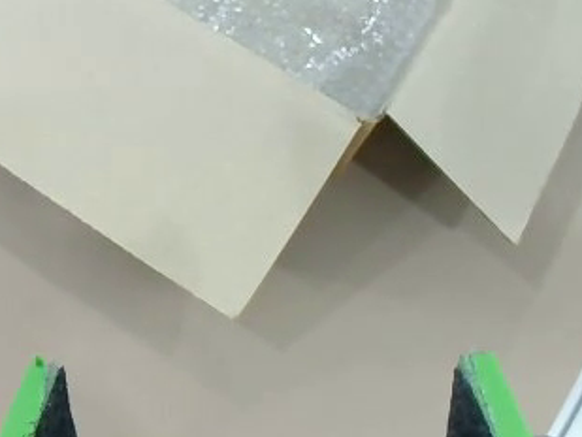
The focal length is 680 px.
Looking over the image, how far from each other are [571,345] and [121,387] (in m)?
0.296

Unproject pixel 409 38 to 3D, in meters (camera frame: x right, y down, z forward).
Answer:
(0.081, -0.119, 0.442)

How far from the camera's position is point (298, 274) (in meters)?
0.422

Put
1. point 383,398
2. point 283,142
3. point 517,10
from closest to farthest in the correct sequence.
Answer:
point 283,142, point 517,10, point 383,398

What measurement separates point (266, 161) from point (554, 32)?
20.2 centimetres

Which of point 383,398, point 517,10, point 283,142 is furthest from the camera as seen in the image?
point 383,398

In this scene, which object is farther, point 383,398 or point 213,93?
point 383,398

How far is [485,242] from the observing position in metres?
0.441

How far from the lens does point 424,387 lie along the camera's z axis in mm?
418

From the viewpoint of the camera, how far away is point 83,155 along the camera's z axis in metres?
0.358

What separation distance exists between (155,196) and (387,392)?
0.188 metres

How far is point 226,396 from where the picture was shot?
40.3 cm

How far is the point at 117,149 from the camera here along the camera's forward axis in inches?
13.95

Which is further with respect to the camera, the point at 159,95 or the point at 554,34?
the point at 554,34

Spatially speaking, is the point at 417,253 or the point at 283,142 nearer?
the point at 283,142

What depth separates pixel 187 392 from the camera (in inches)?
15.78

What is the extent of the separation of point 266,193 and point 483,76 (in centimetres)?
13.6

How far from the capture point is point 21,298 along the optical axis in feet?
1.308

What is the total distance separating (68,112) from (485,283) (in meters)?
0.280

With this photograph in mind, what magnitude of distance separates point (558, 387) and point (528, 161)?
0.518 ft

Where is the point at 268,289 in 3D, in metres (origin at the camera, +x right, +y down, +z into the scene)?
(-0.014, 0.043, 0.419)

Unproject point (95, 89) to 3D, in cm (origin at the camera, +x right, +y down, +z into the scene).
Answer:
(-10.4, -6.9, 34.9)

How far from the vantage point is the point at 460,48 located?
0.352 metres
